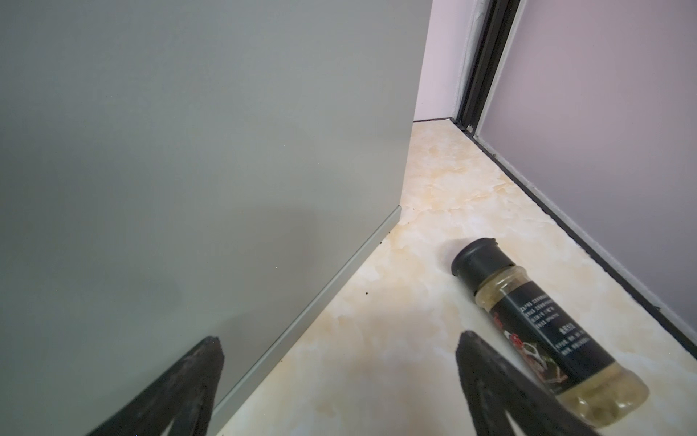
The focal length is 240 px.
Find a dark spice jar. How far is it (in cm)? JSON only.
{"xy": [596, 388], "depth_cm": 12.6}
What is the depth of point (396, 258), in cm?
22.9
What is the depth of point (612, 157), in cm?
26.1
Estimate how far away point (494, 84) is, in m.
0.413
